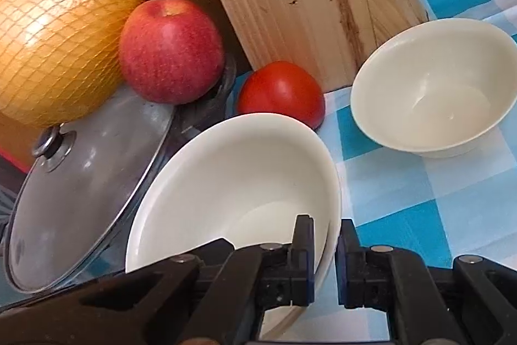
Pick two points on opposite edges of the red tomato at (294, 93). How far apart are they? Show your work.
Physical span ≈ 6.4 cm
Edge pixels: (244, 83), (324, 100)
Span in the image = √((324 - 244)² + (100 - 83)²) = 82 px
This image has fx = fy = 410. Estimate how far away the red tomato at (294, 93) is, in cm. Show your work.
Distance from the camera = focal length × physical span / span in the image = 410 × 6.4 / 82 = 32.0 cm
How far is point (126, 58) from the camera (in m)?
0.273
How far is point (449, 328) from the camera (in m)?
0.061
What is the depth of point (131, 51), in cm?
27.0
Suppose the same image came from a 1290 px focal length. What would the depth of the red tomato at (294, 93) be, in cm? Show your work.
Distance from the camera = focal length × physical span / span in the image = 1290 × 6.4 / 82 = 100.7 cm
